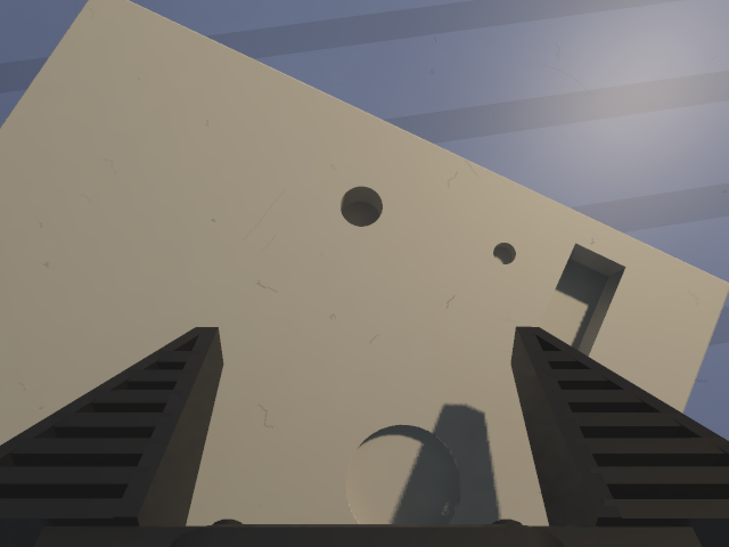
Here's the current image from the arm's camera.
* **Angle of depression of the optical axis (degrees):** 77°
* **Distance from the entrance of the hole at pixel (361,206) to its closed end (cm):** 1 centimeter
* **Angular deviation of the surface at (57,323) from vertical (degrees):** 90°
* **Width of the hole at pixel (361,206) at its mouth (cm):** 1 centimeter
